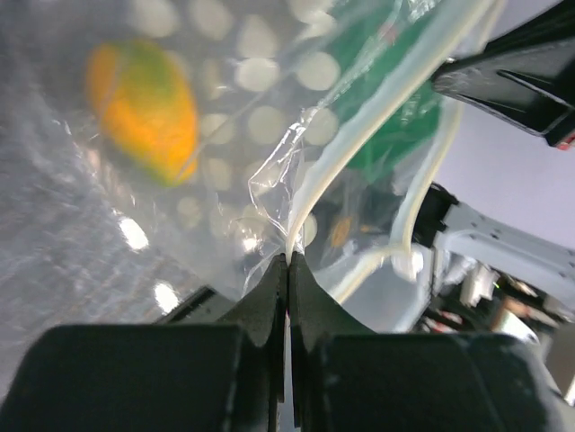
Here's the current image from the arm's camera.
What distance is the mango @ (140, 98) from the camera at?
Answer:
268 mm.
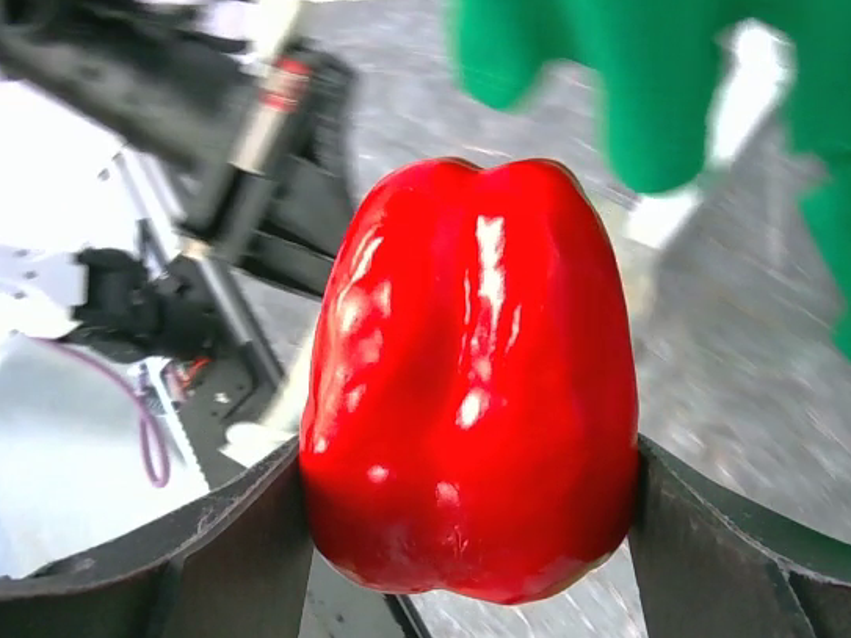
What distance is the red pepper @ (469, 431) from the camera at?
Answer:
113 mm.
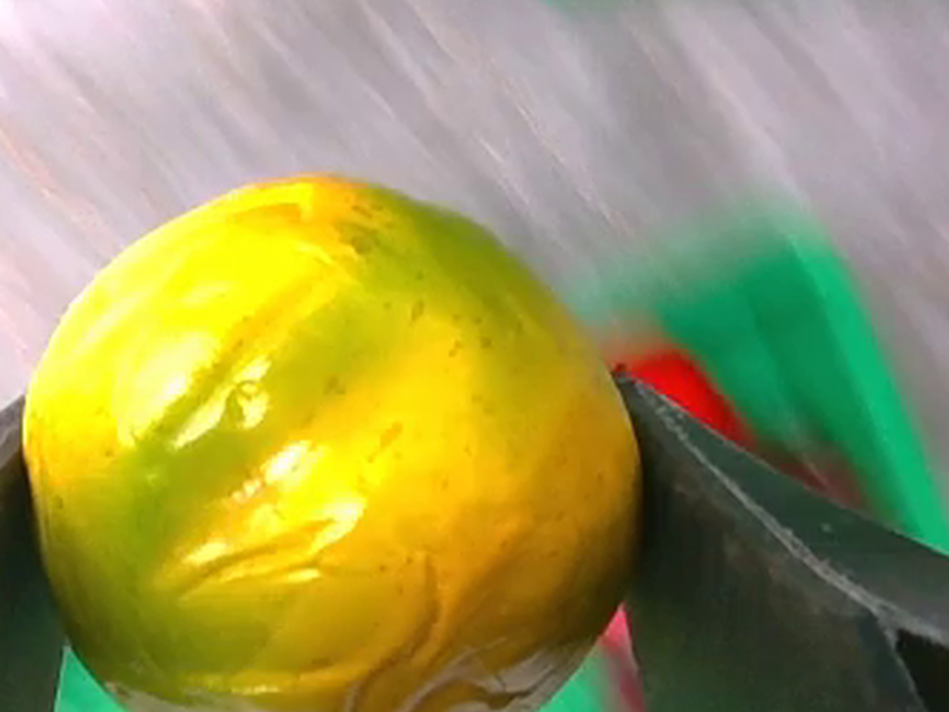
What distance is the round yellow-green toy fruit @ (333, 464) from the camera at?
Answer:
99 mm.
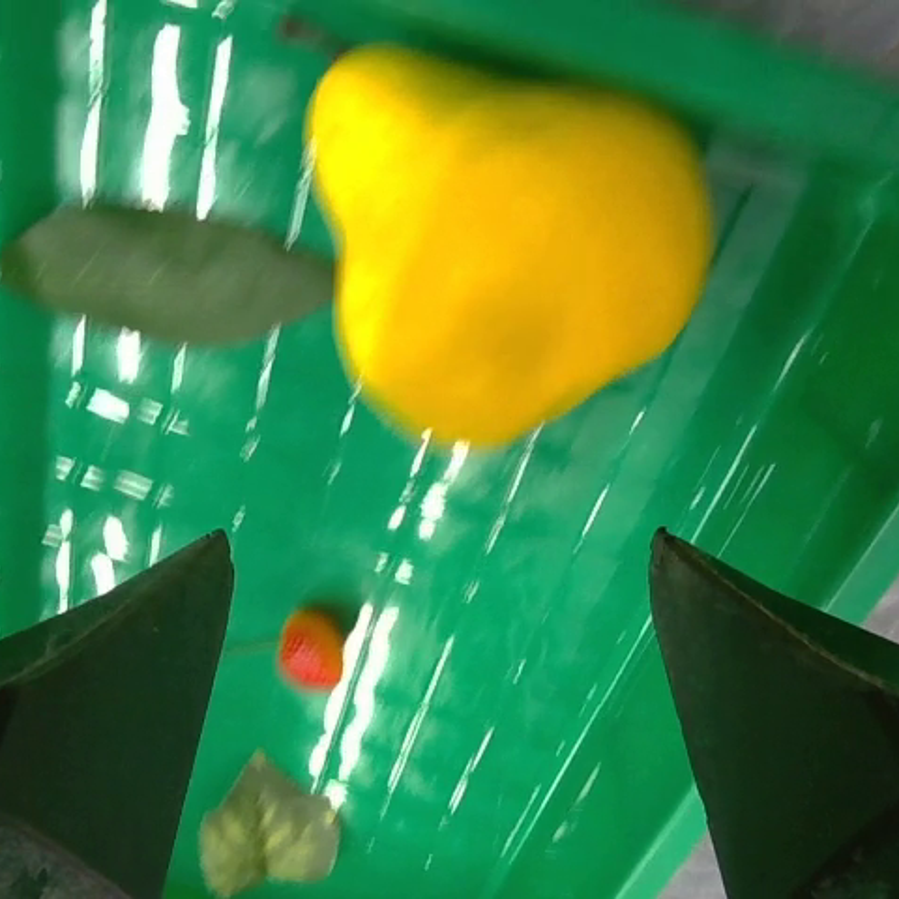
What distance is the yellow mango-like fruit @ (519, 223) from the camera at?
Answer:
123 mm.
